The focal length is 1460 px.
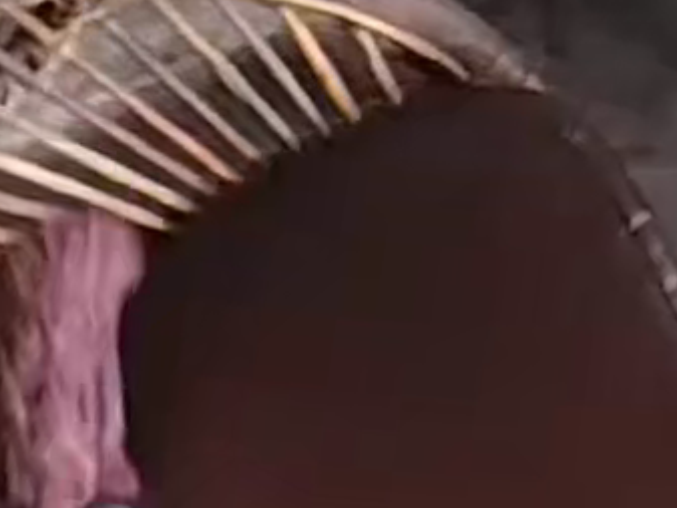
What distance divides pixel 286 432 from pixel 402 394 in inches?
2.76

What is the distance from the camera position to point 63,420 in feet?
2.128

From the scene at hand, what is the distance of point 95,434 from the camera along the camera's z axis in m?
0.666

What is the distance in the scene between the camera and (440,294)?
81.8cm

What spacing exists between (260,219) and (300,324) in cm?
6.7

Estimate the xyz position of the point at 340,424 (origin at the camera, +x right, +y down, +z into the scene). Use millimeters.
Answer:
(1, 96, 820)

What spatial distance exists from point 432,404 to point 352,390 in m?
0.048

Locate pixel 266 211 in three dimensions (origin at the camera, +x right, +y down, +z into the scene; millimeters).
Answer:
(-42, -24, 860)

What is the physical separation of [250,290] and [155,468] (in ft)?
0.384

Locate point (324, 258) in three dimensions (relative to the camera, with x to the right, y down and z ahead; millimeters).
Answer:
(-8, 3, 845)

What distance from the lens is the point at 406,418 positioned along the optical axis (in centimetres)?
80.9

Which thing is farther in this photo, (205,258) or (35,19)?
(205,258)

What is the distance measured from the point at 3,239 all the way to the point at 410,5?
0.734 feet

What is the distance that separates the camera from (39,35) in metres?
0.642

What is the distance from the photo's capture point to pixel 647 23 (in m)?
1.086

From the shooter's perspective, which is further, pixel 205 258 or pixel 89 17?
pixel 205 258

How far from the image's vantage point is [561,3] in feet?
3.606

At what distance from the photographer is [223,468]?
0.821 meters

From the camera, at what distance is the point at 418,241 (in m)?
0.829

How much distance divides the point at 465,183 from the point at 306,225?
97mm
